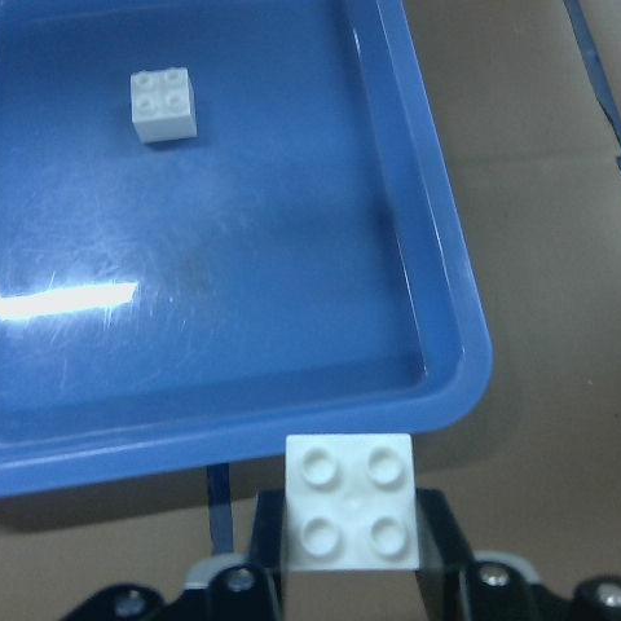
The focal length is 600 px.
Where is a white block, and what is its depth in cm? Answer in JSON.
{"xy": [349, 484], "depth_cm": 14.5}
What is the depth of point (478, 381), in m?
0.26
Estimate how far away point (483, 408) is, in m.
0.29
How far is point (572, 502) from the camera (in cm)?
27.4
